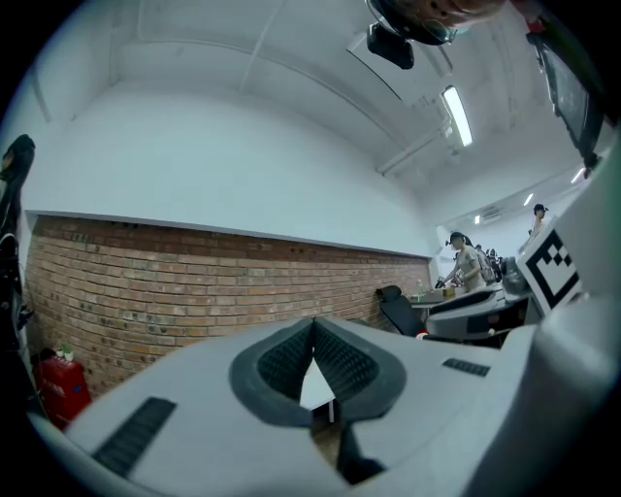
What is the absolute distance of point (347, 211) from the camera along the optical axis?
133.1 centimetres

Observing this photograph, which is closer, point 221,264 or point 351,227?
point 221,264

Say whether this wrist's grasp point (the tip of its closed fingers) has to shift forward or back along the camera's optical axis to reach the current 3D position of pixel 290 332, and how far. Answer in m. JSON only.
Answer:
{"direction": "back", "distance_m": 0.025}

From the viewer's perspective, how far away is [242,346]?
65mm

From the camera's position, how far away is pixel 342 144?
1.706 meters

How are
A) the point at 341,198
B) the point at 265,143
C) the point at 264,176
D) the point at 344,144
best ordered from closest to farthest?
the point at 264,176
the point at 265,143
the point at 341,198
the point at 344,144

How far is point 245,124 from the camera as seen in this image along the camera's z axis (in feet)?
3.145

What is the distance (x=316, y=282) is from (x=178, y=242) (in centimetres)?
96.9

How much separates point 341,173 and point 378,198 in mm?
678

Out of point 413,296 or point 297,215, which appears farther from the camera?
point 413,296

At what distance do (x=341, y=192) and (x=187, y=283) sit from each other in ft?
4.604

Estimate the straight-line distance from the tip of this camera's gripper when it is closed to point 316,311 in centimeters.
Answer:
101.5

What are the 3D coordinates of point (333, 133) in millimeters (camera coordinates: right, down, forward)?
(294, -1554, 1685)

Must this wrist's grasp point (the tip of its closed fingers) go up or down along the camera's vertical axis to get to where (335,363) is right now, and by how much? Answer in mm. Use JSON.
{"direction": "down", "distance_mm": 21}

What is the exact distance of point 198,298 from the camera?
670 millimetres

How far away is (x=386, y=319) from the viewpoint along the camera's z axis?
144.3cm

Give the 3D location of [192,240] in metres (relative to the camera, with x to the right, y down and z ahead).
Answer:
(-0.703, -0.044, 0.726)

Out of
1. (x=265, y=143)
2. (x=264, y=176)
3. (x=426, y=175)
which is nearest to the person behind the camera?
(x=264, y=176)

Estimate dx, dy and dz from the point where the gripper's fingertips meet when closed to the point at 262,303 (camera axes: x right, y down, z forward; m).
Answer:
(-0.313, 0.294, 0.744)

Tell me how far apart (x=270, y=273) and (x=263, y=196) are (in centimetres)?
50.5

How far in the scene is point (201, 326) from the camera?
633mm

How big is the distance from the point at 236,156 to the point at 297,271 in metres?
0.924

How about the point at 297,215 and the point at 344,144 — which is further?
the point at 344,144

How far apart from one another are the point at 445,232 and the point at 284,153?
4192mm

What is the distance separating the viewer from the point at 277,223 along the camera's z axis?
0.906m

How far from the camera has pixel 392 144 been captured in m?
1.890

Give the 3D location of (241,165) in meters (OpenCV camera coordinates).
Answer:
(-0.477, -0.557, 0.861)
